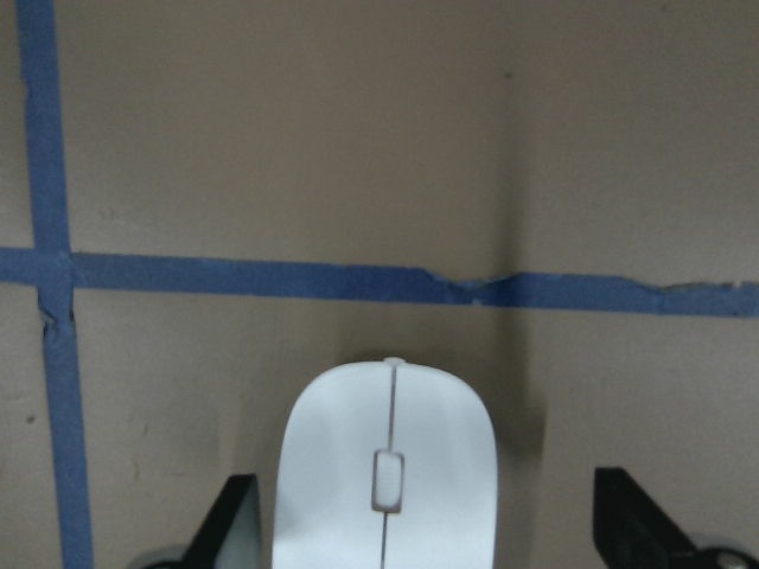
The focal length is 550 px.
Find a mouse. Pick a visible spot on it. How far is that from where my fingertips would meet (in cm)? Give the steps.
Where the fingertips would meet: pixel (423, 486), depth ≈ 16.0 cm
Mouse: pixel (388, 473), depth ≈ 13.9 cm
Ahead = object depth - fingertip depth = 13.9 - 16.0 = -2.1 cm
Right of the fingertips ≈ -1.0 cm
Down from the fingertips ≈ -1.1 cm
Straight-line distance = √(ahead² + right² + down²) = √((-2.1)² + (-1.0)² + (-1.1)²) = 2.6 cm
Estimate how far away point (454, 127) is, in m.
0.141
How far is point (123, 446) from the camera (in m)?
0.161
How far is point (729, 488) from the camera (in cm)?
15.8
